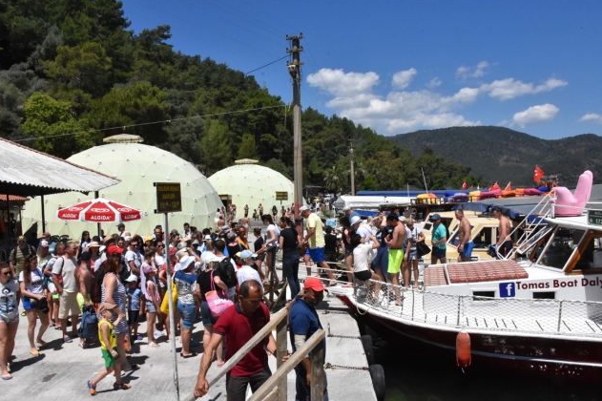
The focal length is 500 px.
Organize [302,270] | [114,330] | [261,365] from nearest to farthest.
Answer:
[261,365]
[114,330]
[302,270]

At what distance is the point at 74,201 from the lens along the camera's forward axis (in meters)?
25.8

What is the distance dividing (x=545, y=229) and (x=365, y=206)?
66.9 ft

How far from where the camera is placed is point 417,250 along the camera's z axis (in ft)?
37.2

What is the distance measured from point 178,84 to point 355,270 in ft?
239

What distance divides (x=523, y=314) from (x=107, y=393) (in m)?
6.62

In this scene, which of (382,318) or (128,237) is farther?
(128,237)

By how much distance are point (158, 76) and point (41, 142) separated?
1423 inches

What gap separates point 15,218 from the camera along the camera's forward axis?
3002 cm

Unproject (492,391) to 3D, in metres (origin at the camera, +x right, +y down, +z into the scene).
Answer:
(3.34, 3.33, 8.64)

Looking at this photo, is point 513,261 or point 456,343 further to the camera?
point 513,261

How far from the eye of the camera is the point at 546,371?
8.37 meters

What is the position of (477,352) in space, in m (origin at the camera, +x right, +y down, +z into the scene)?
(3.01, 2.59, 8.46)

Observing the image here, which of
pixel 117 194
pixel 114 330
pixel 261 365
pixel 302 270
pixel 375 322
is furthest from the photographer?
pixel 117 194

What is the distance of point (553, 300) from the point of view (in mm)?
7801

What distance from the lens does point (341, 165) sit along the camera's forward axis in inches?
3113

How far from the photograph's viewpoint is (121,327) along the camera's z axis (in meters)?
6.54

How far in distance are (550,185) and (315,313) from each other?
15.9m

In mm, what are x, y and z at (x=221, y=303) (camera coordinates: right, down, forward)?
(-1070, 1385, 6695)

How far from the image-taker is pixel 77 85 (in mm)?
46888

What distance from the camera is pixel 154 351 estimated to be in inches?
316

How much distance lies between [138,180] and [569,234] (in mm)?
22089
